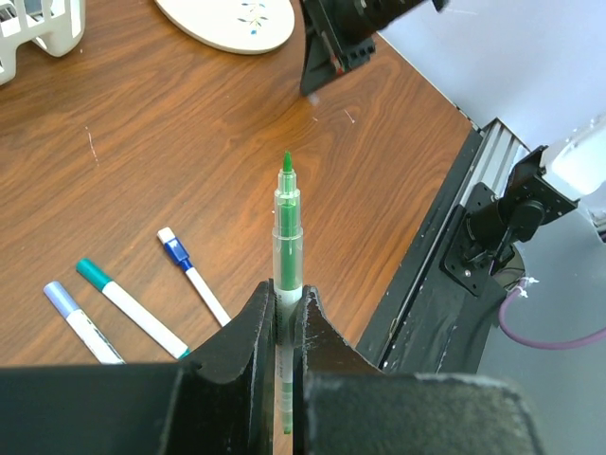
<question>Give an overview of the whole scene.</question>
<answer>A dark gripper holds a green-tipped marker upright above a brown wood-grain tabletop where other markers lie. A pale plate and part of a white slotted object are near the top, and black mechanical parts can be seen at the upper right and beside the table's edge, along with a purple cable.</answer>
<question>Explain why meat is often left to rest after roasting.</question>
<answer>Resting lets the meat hold on to more of its juices when it is cut.</answer>
<question>Range to the point at (311,309), in metres? Just the number.</question>
<answer>0.111</answer>
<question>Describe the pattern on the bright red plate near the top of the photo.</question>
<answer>The plate is white or cream rather than bright red, and it has a small floral design on it.</answer>
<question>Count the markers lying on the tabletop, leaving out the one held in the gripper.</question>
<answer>There are three markers lying on the tabletop.</answer>
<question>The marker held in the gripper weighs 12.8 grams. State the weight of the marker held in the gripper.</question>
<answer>12.8 grams</answer>
<question>How distant is the point at (401,100) from the green pen at (286,242), in metres? Just the number.</question>
<answer>0.568</answer>
<question>how far away is the point at (439,248) from the camera in this shot
Measure in metres. Just the number.</question>
<answer>0.503</answer>
<question>Please tell me the depth of the green pen at (286,242) as seen from the camera. Measure in metres. Just the number.</question>
<answer>0.113</answer>
